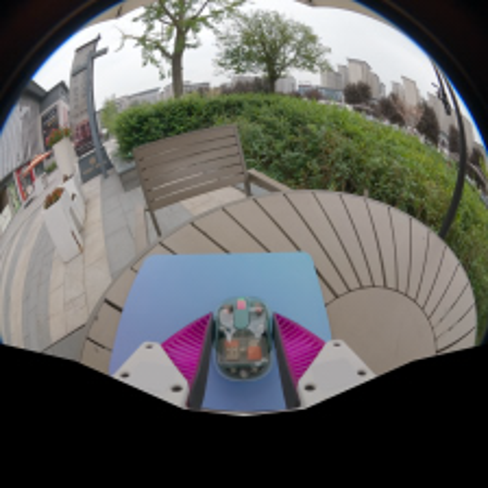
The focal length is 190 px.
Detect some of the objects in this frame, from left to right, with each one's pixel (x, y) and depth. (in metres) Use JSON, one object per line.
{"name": "blue mouse pad", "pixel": [168, 293], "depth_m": 0.239}
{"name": "brown wooden chair", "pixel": [171, 171], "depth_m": 0.724}

